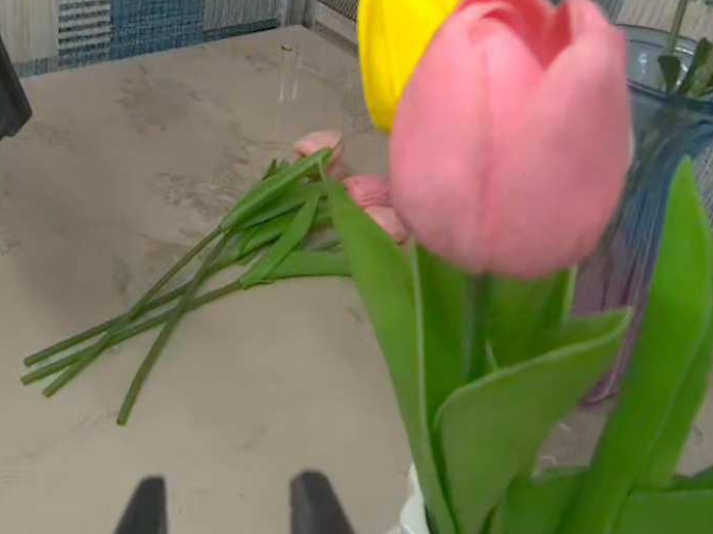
**Question:** Now determine: pixel [187, 208] or pixel [62, 293], which is farther from the camera?
**Answer:** pixel [187, 208]

**Question:** Now determine: pixel [12, 249] or pixel [594, 21], which is farther from the camera?
**Answer:** pixel [12, 249]

**Question:** Now determine: pixel [278, 521] or pixel [101, 183], which is farther from the camera?
**Answer:** pixel [101, 183]

**Question:** Depth of pixel [259, 290] from the viewer? Answer in millimeters.
**Answer:** 547

